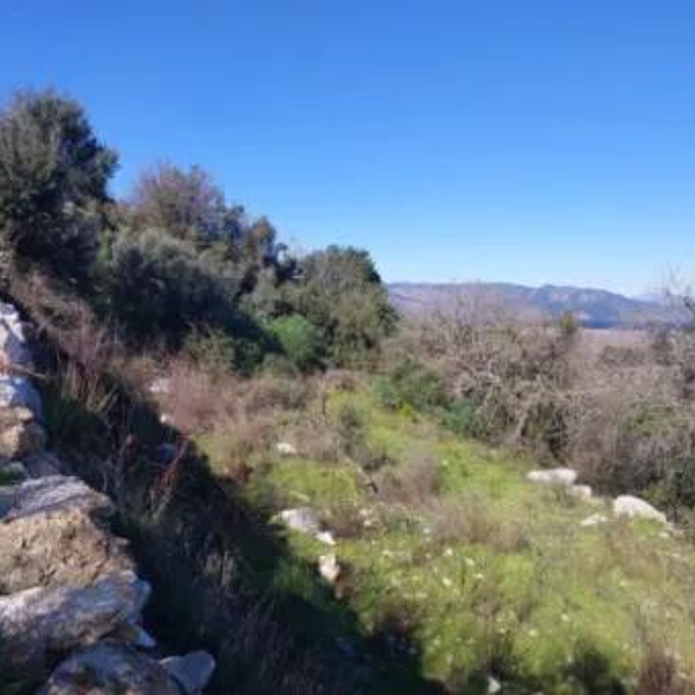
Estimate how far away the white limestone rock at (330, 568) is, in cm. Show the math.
Edges: (330, 553), (330, 584)
True size ≈ 25.3 cm
Size in pixels = 584 − 553 = 31 px
Focal length ≈ 650 px
Distance from the camera = focal length × true size ÷ size in pixels = 650 × 25.3 ÷ 31 = 530.5 cm
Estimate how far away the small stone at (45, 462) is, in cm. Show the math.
Edges: (23, 466), (62, 462)
True size ≈ 17.7 cm
Size in pixels = √((62 − 23)² + (466 − 462)²) = 39 px
Distance from the camera = focal length × true size ÷ size in pixels = 650 × 17.7 ÷ 39 = 295.0 cm
